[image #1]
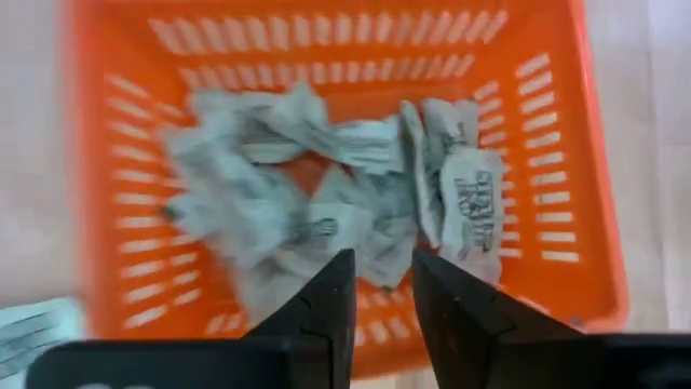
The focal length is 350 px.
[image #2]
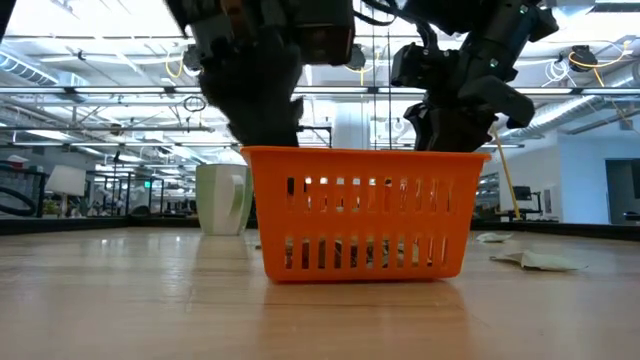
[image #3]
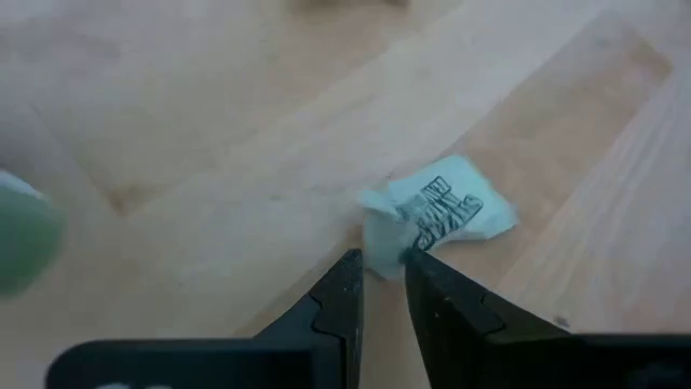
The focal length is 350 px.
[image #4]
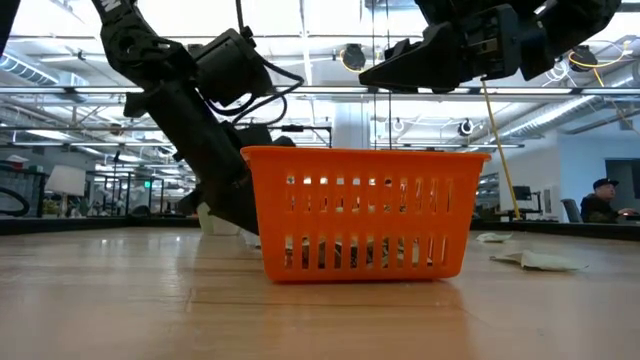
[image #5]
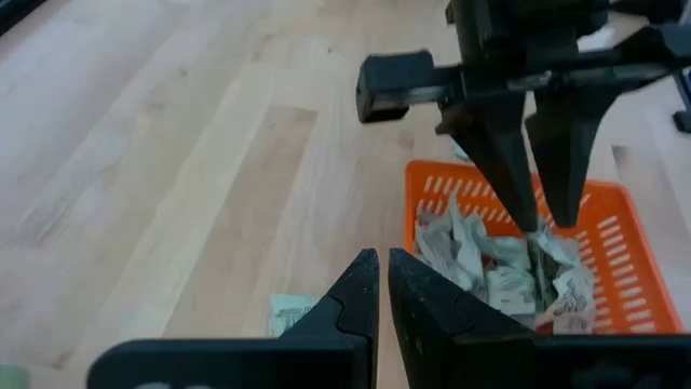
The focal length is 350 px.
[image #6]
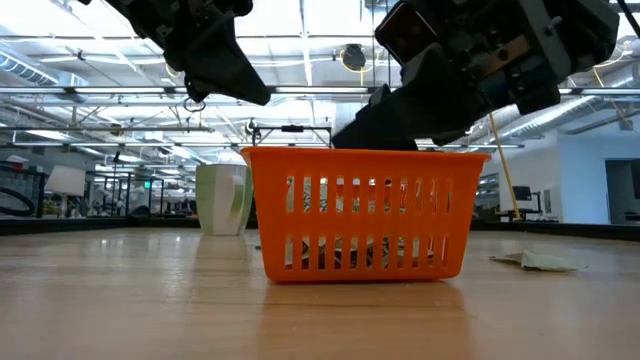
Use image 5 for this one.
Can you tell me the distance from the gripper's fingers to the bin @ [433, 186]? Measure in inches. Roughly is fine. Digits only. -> 6
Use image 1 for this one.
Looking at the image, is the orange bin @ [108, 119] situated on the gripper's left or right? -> left
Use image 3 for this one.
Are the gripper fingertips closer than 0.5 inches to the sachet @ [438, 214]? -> No
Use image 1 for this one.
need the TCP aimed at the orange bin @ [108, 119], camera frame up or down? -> up
